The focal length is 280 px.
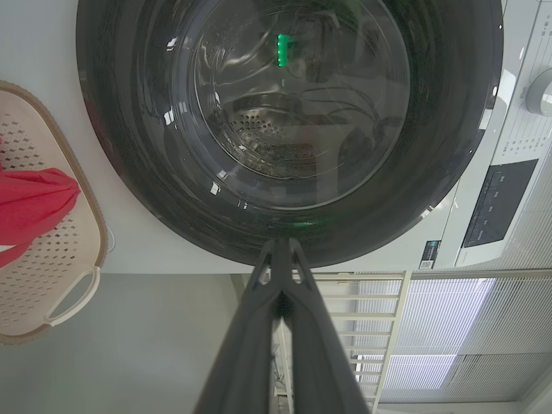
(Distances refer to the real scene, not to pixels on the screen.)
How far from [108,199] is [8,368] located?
1.017 ft

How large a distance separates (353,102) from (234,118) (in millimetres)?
165

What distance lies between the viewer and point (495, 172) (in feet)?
1.277

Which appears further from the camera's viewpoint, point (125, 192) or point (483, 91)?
point (125, 192)

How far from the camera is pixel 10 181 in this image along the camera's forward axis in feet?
0.978

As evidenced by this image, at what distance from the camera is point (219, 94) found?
14.96 inches

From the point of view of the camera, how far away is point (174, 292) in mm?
996

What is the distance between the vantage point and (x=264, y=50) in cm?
35.0

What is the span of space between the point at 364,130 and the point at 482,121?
0.433 ft

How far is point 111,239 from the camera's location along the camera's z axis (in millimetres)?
502

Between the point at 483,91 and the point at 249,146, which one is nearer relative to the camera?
the point at 483,91

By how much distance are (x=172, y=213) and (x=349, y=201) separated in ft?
0.846

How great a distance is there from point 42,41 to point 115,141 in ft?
0.490

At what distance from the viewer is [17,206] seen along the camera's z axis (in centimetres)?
30.6

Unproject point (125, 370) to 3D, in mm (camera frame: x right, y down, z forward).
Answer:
(-387, 423, 723)

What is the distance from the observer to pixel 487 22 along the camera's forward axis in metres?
0.255

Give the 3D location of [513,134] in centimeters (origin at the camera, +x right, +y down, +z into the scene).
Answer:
(31.8, -9.7, 35.8)

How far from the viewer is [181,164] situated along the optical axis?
0.391 m

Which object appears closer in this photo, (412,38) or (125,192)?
(412,38)

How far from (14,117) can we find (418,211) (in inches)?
21.93

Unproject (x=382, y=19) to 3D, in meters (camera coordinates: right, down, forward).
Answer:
(0.118, -0.207, 0.296)
